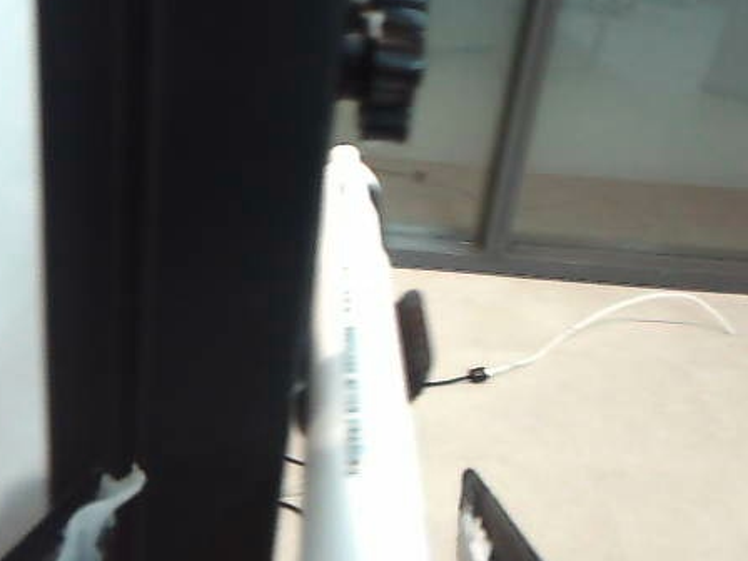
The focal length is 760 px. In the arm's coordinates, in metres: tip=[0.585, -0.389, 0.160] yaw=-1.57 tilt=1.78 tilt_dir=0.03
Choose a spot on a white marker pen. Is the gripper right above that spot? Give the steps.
White marker pen: pixel (359, 421)
Spot straight below the gripper: (287, 480)
Offset right in the picture ≈ 0.008 m
Offset up in the picture ≈ 0.004 m
Picture right, in the arm's axes = (cos(yaw), sin(yaw)) = (cos(-1.57), sin(-1.57)) = (0.001, -1.000)
Picture up, in the arm's axes = (-sin(yaw), cos(yaw)) = (1.000, 0.001)
Move = offset right × picture right + offset up × picture up = 0.008 × (0.001, -1.000) + 0.004 × (1.000, 0.001) = (0.004, -0.008) m
New position = tip + move = (0.585, -0.389) + (0.004, -0.008) = (0.589, -0.397) m
Distance to move = √(0.004² + (-0.008)²) = 0.009 m
Lined up (within 0.02 m)? 0.009 < 0.02, so yes
